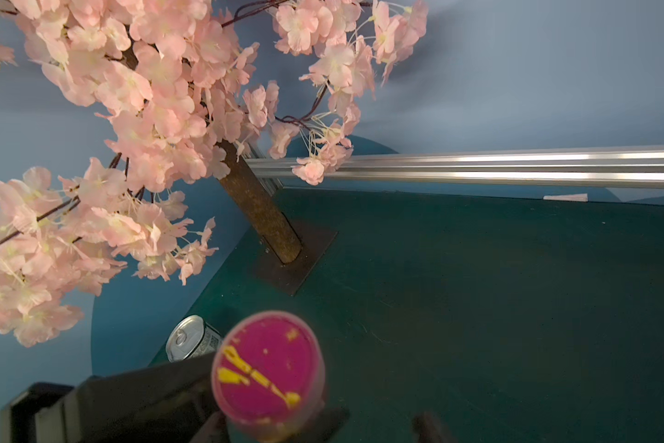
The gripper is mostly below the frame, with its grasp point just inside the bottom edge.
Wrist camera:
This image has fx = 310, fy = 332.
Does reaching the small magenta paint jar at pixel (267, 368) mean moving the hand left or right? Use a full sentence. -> The lateral correction needed for the small magenta paint jar at pixel (267, 368) is to the left.
